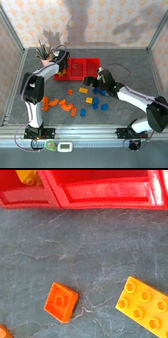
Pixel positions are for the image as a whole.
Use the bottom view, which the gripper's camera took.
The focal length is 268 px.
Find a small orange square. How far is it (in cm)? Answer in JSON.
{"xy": [60, 302], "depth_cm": 28.5}
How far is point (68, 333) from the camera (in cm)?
27.7
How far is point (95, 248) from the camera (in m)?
0.283
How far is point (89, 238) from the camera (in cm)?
29.1
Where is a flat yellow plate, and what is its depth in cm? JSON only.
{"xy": [154, 312], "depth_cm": 21.7}
